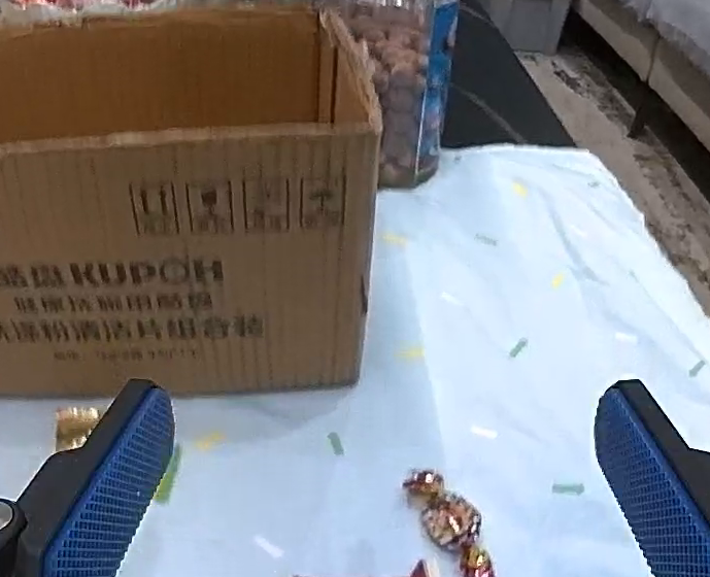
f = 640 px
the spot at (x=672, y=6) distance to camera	104 centimeters.
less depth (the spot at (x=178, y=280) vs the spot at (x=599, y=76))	The spot at (x=178, y=280).
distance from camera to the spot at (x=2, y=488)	26 centimeters.
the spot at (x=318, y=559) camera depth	26 centimeters.
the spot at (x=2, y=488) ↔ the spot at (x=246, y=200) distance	19 centimeters.
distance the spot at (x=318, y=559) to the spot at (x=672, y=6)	121 centimeters.
